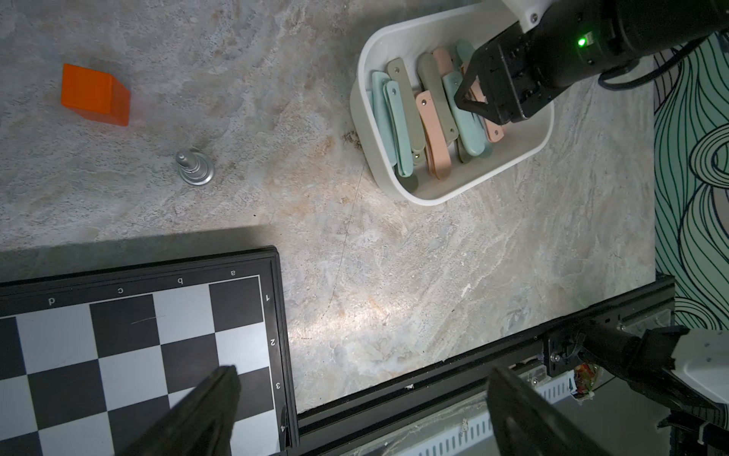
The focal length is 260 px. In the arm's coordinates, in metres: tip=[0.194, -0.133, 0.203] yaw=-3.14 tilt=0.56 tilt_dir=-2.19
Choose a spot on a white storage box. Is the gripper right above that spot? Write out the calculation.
White storage box: pixel (454, 193)
Going straight down, the gripper lands at: (298, 278)
Offset right in the image ≈ 0.150 m
Offset up in the image ≈ 0.084 m
Image right, in the arm's axes = (cos(yaw), sin(yaw)) = (cos(-3.14), sin(-3.14)) = (-1.000, -0.002)
Image up, in the arm's axes = (-sin(yaw), cos(yaw)) = (0.002, -1.000)
Move = offset right · image right + offset up · image up = 0.150 · (-1.000, -0.002) + 0.084 · (0.002, -1.000) = (-0.150, -0.084) m
Target = tip + move = (0.194, -0.133) + (-0.150, -0.084) = (0.044, -0.217) m
Distance to move = √((-0.150)² + (-0.084)²) = 0.172 m
Lined up (within 0.02 m)? 0.172 ≥ 0.02, so no
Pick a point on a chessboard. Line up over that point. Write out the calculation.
Chessboard: pixel (118, 355)
Going straight down, the gripper lands at: (298, 278)
Offset right in the image ≈ -0.141 m
Offset up in the image ≈ -0.040 m
Image right, in the arm's axes = (cos(yaw), sin(yaw)) = (cos(-3.14), sin(-3.14)) = (-1.000, -0.002)
Image up, in the arm's axes = (-sin(yaw), cos(yaw)) = (0.002, -1.000)
Move = offset right · image right + offset up · image up = -0.141 · (-1.000, -0.002) + (-0.040) · (0.002, -1.000) = (0.141, 0.040) m
Target = tip + move = (0.194, -0.133) + (0.141, 0.040) = (0.335, -0.093) m
Distance to move = √(0.141² + 0.040²) = 0.147 m
Lined up already (within 0.02 m)? 0.147 ≥ 0.02, so no
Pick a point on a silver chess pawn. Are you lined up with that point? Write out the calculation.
Silver chess pawn: pixel (193, 169)
Going straight down, the gripper lands at: (298, 278)
Offset right in the image ≈ -0.090 m
Offset up in the image ≈ 0.096 m
Image right, in the arm's axes = (cos(yaw), sin(yaw)) = (cos(-3.14), sin(-3.14)) = (-1.000, -0.002)
Image up, in the arm's axes = (-sin(yaw), cos(yaw)) = (0.002, -1.000)
Move = offset right · image right + offset up · image up = -0.090 · (-1.000, -0.002) + 0.096 · (0.002, -1.000) = (0.090, -0.096) m
Target = tip + move = (0.194, -0.133) + (0.090, -0.096) = (0.284, -0.229) m
Distance to move = √(0.090² + (-0.096)²) = 0.132 m
Lined up (within 0.02 m)? 0.132 ≥ 0.02, so no
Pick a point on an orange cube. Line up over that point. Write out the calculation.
Orange cube: pixel (95, 95)
Going straight down, the gripper lands at: (298, 278)
Offset right in the image ≈ -0.154 m
Offset up in the image ≈ 0.145 m
Image right, in the arm's axes = (cos(yaw), sin(yaw)) = (cos(-3.14), sin(-3.14)) = (-1.000, -0.002)
Image up, in the arm's axes = (-sin(yaw), cos(yaw)) = (0.002, -1.000)
Move = offset right · image right + offset up · image up = -0.154 · (-1.000, -0.002) + 0.145 · (0.002, -1.000) = (0.154, -0.145) m
Target = tip + move = (0.194, -0.133) + (0.154, -0.145) = (0.348, -0.278) m
Distance to move = √(0.154² + (-0.145)²) = 0.212 m
Lined up already (within 0.02 m)? 0.212 ≥ 0.02, so no
